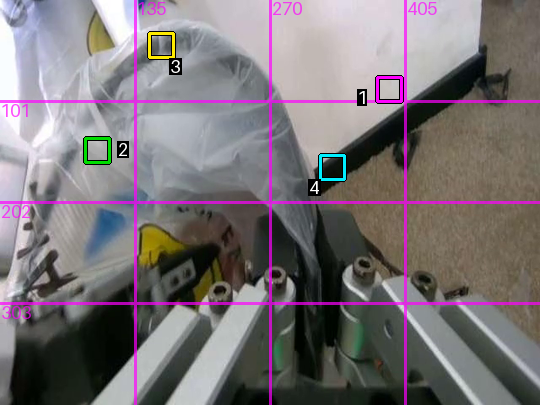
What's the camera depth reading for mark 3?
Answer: 0.144 metres.
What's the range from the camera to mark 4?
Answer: 0.539 metres.
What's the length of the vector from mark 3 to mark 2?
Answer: 0.057 metres.
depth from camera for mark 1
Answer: 0.493 metres.
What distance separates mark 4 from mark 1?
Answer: 0.145 metres.
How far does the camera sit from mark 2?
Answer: 0.154 metres.
